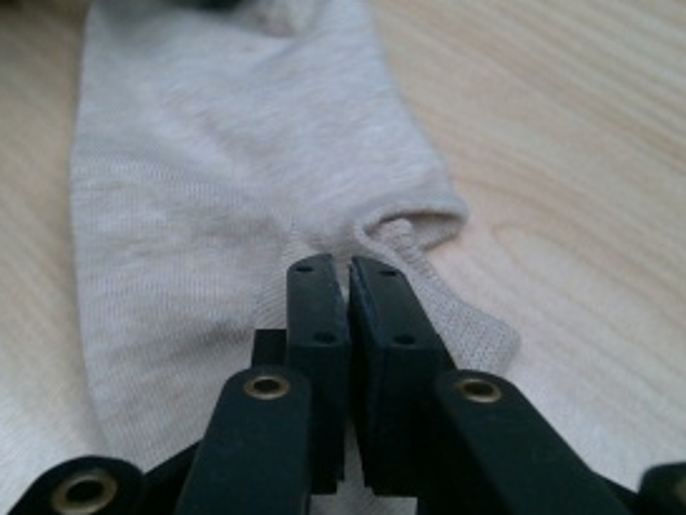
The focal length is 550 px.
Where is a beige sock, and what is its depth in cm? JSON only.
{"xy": [255, 162], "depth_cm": 12.0}
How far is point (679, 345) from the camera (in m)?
0.112
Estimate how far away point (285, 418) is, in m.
0.061
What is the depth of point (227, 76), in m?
0.136
